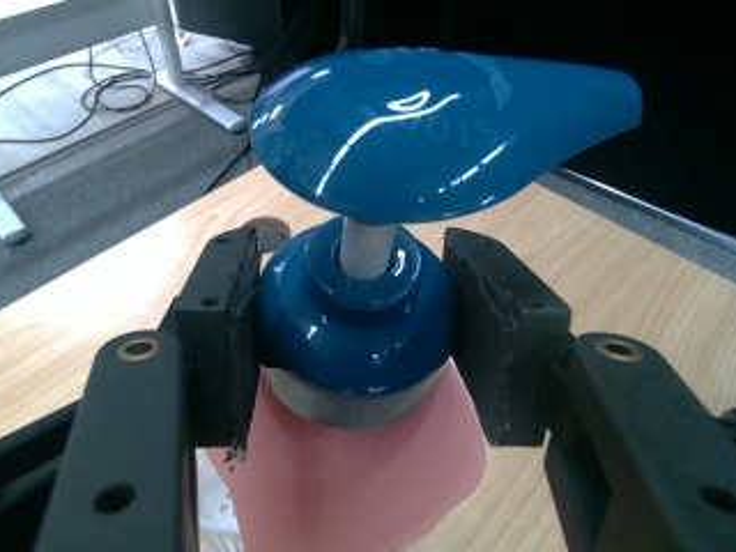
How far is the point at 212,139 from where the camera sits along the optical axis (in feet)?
5.32

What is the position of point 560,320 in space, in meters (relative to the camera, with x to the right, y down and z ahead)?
(0.029, 0.007, 0.078)

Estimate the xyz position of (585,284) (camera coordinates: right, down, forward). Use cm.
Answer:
(18.3, 0.7, 44.3)

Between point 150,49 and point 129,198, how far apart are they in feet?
2.94

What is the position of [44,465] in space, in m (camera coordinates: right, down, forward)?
(-0.044, 0.026, 0.063)

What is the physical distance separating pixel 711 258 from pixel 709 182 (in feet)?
0.82

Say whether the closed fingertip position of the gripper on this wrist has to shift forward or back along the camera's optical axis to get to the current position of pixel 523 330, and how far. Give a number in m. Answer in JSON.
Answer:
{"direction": "back", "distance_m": 0.034}

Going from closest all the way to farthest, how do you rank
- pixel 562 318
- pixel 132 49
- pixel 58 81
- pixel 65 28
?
pixel 562 318, pixel 65 28, pixel 58 81, pixel 132 49

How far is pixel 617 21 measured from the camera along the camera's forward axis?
1.07 m

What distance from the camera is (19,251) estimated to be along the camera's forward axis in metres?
1.25

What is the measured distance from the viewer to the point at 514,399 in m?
0.08

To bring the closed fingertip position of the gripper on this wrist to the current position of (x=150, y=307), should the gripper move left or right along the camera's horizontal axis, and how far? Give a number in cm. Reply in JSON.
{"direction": "left", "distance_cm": 17.8}

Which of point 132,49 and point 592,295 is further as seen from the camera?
point 132,49

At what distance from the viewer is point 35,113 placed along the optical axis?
1.65m

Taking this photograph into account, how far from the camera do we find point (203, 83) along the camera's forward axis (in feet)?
6.00

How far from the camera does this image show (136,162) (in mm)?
1521

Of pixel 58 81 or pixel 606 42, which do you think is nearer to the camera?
pixel 606 42

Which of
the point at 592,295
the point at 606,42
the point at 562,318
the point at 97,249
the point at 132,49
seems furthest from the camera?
the point at 132,49

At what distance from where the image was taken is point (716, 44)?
1007 mm

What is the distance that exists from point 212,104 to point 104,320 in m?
1.50

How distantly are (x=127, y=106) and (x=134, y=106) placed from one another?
2.5cm

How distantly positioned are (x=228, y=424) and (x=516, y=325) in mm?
47

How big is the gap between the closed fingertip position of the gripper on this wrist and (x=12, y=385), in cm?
35.4

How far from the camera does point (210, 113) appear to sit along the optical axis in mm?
1676

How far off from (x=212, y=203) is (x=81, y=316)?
0.535 ft

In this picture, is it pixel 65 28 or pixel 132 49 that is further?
pixel 132 49

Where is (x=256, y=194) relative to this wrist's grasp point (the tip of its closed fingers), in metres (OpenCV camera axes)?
(-0.112, -0.084, 0.382)
